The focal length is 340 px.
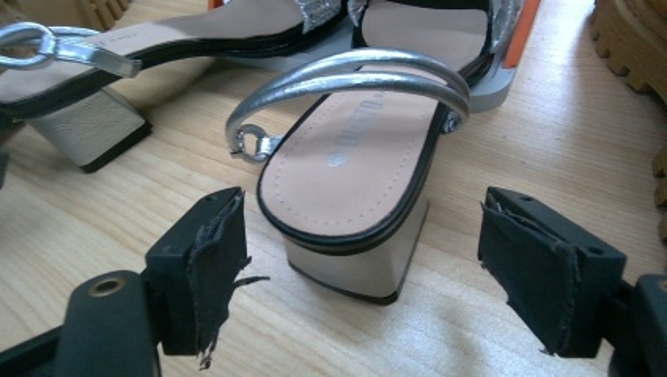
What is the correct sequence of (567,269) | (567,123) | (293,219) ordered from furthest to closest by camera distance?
1. (567,123)
2. (293,219)
3. (567,269)

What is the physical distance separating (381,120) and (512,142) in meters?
0.088

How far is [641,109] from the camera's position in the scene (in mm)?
176

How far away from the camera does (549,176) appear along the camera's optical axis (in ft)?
0.523

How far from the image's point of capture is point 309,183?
0.374 feet

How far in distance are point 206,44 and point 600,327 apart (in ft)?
0.763

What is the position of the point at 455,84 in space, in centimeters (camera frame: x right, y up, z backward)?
(4.2, 3.5, -11.6)

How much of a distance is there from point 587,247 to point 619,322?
0.046 ft

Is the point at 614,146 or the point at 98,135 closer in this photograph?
the point at 614,146

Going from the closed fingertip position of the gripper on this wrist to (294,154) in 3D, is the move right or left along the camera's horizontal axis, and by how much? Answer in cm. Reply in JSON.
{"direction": "left", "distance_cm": 2.2}

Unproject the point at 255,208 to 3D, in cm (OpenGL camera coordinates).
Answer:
(-3.9, -1.0, -17.3)

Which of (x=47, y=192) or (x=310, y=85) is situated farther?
(x=47, y=192)

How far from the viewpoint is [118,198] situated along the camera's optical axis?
19.0cm

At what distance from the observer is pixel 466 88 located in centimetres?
11.8

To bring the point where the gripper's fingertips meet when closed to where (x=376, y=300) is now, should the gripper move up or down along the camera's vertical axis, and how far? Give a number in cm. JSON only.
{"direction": "down", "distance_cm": 3.9}

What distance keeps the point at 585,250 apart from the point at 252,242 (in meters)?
0.130

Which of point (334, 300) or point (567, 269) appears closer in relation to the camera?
point (567, 269)

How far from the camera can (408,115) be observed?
5.03 inches

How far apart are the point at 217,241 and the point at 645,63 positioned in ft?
0.716

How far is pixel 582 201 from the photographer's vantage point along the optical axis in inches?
5.88

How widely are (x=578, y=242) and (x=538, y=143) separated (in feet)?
0.408

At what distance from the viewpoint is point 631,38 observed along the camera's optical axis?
0.179m

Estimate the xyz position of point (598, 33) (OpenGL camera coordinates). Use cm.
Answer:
(16.3, 9.5, -20.8)

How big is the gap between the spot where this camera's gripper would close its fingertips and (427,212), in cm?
5.6

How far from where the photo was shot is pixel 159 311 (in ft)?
0.217

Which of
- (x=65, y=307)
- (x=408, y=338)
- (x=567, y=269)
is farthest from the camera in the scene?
(x=65, y=307)

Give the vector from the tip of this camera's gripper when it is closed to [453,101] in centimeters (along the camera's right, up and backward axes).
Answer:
(3.1, 3.5, 0.0)
